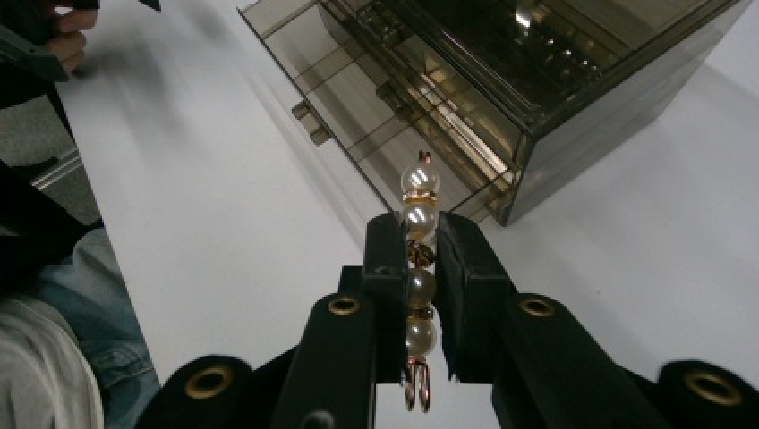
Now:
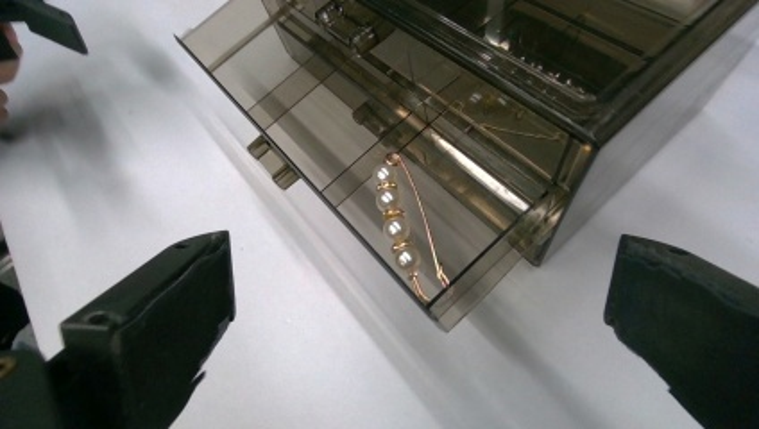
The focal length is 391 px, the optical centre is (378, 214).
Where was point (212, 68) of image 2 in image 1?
[263, 37]
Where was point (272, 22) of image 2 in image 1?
[317, 2]
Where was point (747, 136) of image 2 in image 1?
[685, 145]
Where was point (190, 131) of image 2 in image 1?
[237, 86]
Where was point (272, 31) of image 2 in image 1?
[316, 9]
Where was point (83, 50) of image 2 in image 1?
[157, 8]
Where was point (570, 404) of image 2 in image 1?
hidden
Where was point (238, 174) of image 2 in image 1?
[277, 128]
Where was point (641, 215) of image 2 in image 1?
[591, 197]
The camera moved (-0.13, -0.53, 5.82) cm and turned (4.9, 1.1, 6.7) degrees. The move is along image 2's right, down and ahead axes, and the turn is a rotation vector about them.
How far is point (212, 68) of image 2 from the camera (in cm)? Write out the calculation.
Same point in image 1: (263, 37)
Lens distortion: small
Without the rotation = (263, 37) rotated by (-4.9, -1.1, -6.7) degrees = (241, 89)
Parallax in x = 241 - 212 = 29 px
Pixels from centre = 241 - 378 = -137 px
Depth = (focal length * move right - pixels from centre * move ahead) / parallax = (391 * (-0.13) - (-137) * 5.82) / 29 = (-50.83 - (-797.34)) / 29 = 746.51 / 29 = 25.7 cm
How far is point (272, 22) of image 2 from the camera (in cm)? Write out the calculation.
Same point in image 1: (317, 2)
Lens distortion: small
Without the rotation = (317, 2) rotated by (-4.9, -1.1, -6.7) degrees = (290, 51)
Parallax in y = 51 - 22 = 29 px
Pixels from centre = 51 - 214 = -163 px
Depth = (focal length * move down - pixels from centre * move ahead) / parallax = (391 * (-0.53) - (-163) * 5.82) / 29 = (-207.23 - (-948.66)) / 29 = 741.43 / 29 = 25.6 cm
